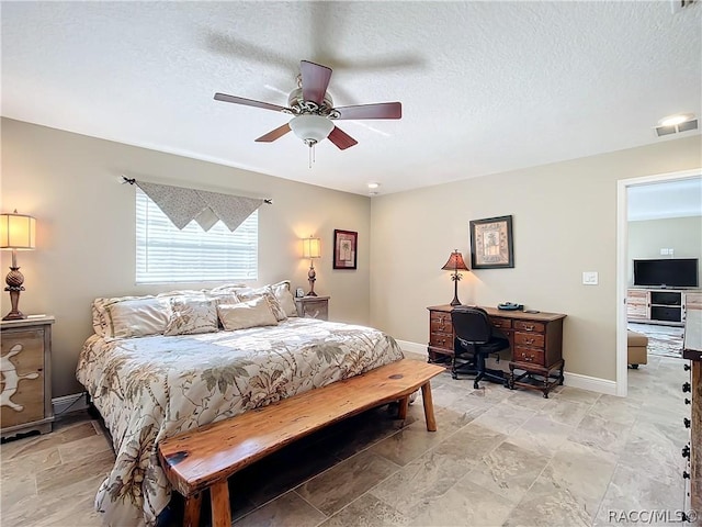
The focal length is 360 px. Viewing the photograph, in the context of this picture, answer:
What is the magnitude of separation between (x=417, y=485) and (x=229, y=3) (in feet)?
8.92

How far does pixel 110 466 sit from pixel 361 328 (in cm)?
202

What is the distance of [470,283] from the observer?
4.74 meters

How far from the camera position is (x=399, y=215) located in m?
5.55

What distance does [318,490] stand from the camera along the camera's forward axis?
2.05 meters

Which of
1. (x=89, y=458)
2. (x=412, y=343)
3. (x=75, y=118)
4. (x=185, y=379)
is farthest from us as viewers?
(x=412, y=343)

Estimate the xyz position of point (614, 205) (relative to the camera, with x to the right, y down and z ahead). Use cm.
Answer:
(264, -58, 359)

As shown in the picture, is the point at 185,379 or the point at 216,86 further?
the point at 216,86

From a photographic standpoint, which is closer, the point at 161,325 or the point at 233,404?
the point at 233,404

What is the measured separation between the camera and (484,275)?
4598mm

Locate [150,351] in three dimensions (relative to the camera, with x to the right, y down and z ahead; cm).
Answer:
(-138, 61, 246)

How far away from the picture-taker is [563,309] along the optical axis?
13.0 ft

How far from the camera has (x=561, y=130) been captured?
309cm

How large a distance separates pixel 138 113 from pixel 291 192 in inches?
88.0

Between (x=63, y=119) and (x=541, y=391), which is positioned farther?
(x=541, y=391)

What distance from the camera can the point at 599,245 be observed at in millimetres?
3693

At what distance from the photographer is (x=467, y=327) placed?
3.84 metres

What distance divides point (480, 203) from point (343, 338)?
283 cm

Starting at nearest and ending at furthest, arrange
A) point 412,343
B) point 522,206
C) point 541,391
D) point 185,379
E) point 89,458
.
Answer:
point 185,379
point 89,458
point 541,391
point 522,206
point 412,343

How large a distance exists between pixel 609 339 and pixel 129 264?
4856 millimetres

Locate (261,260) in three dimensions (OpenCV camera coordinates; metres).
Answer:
(-1.14, -0.03, 4.55)

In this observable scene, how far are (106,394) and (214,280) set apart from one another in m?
1.90

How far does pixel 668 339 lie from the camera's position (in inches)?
250
